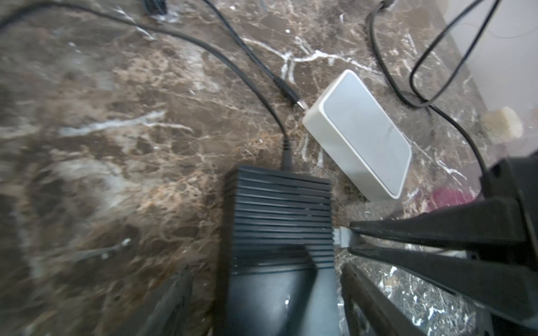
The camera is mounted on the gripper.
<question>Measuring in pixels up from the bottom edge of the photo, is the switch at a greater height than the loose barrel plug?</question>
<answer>No</answer>
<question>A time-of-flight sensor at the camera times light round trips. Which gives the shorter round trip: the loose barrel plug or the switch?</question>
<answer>The switch</answer>
